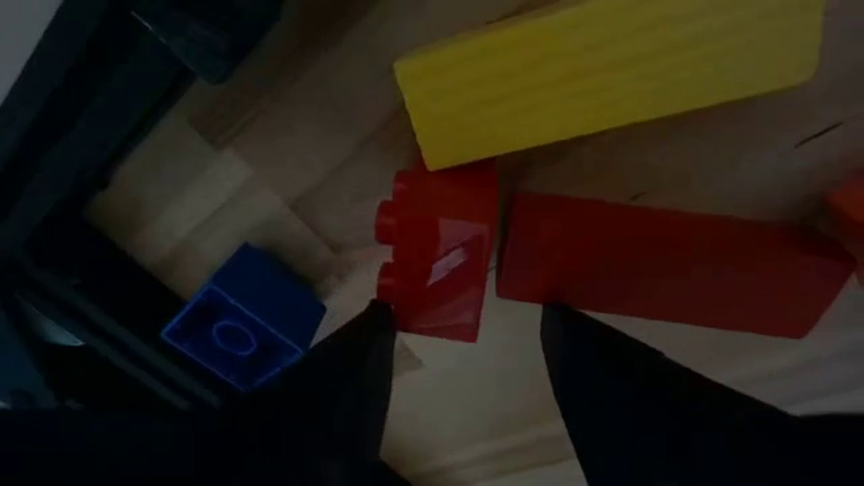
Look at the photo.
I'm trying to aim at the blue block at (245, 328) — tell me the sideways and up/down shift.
Left 6cm, down 1cm.
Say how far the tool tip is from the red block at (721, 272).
Around 6cm.
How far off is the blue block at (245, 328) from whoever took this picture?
Around 12cm.
